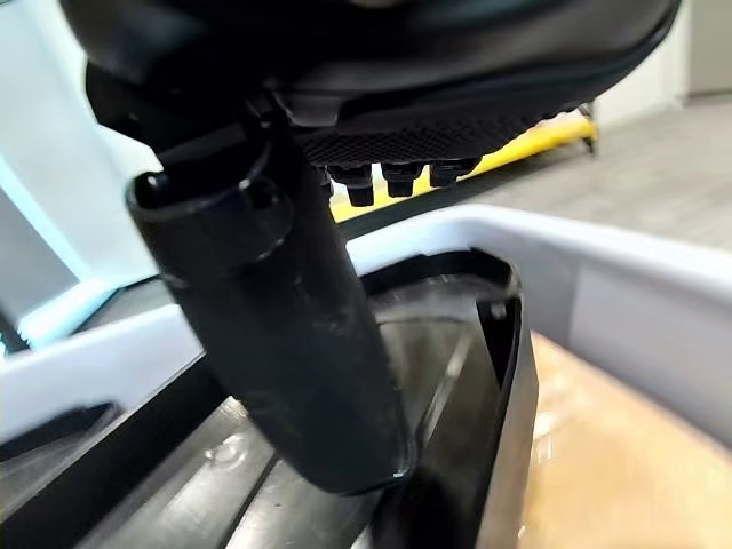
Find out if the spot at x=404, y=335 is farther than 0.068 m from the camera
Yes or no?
yes

